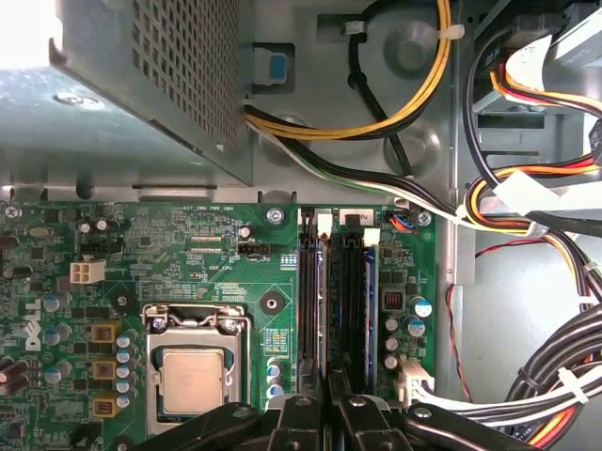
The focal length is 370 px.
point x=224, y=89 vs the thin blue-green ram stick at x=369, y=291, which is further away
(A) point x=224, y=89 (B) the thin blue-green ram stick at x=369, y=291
B
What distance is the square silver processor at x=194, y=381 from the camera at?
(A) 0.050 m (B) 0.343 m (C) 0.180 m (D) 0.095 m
C
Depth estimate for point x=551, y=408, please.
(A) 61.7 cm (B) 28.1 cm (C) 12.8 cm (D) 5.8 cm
C
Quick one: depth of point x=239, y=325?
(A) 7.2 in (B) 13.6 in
A
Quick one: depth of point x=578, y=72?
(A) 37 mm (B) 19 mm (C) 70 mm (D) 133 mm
D
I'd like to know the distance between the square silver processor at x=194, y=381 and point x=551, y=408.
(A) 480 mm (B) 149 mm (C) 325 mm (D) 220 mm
B
